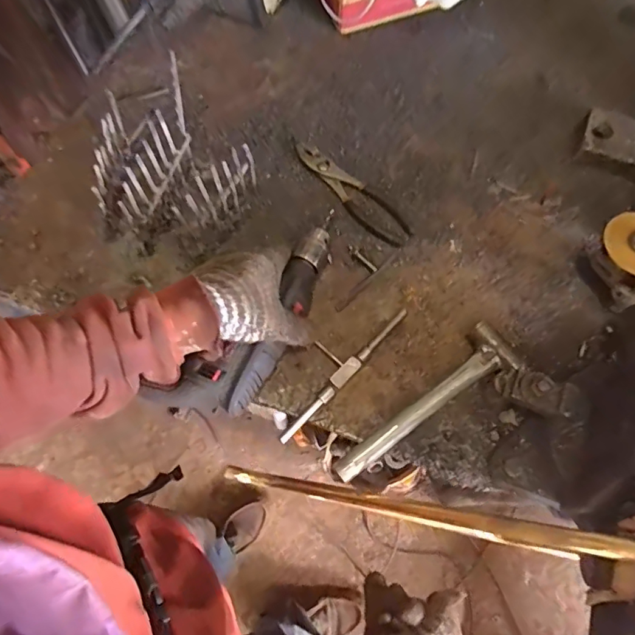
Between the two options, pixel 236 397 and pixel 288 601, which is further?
pixel 288 601

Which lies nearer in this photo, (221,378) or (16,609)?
(16,609)

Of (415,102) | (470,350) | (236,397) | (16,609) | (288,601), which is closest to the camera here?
(16,609)

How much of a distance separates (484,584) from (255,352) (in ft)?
3.564

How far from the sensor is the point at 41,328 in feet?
1.209

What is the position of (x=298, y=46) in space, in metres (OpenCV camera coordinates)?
(-0.028, -0.415, 0.721)

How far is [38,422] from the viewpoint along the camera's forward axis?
1.254 ft

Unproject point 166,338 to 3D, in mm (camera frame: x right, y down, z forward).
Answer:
(-135, 19, 419)

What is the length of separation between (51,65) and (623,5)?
1.267 meters

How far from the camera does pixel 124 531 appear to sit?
43.7 centimetres

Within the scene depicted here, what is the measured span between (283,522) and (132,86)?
1.079m

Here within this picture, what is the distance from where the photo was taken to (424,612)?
1.395 ft

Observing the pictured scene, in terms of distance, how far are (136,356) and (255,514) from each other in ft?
3.101

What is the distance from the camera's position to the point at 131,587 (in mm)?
381

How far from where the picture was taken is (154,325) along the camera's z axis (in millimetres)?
408

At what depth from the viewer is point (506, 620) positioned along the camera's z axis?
113.3 cm

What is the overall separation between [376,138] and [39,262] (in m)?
0.477

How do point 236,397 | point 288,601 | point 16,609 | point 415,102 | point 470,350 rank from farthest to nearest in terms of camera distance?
1. point 288,601
2. point 415,102
3. point 470,350
4. point 236,397
5. point 16,609

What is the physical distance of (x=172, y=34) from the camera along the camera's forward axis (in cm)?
68.9

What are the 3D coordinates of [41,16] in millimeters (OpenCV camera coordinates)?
(-596, -649, 1016)

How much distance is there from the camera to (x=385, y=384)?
1.782ft

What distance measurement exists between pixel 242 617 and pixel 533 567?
2.515 feet
